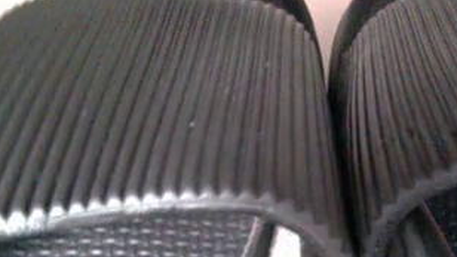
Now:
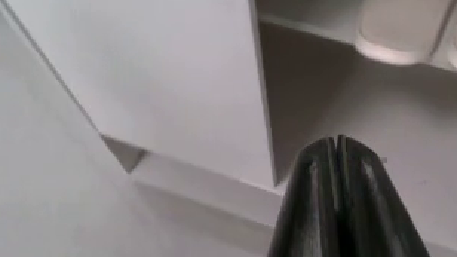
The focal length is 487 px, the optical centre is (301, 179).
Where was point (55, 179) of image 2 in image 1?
out of view
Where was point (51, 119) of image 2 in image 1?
out of view
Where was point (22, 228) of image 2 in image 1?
out of view
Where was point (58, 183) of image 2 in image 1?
out of view
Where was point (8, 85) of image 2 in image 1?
out of view
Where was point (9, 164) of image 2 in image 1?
out of view
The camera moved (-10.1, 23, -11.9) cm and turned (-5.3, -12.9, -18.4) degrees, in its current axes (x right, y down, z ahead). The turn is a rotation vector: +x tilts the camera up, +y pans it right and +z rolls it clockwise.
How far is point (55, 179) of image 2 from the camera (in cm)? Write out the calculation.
Match in image 1: out of view, so can't triangulate
Depth ≈ 84.9 cm
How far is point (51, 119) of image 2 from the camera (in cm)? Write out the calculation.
Match in image 1: out of view, so can't triangulate
Depth ≈ 90.1 cm
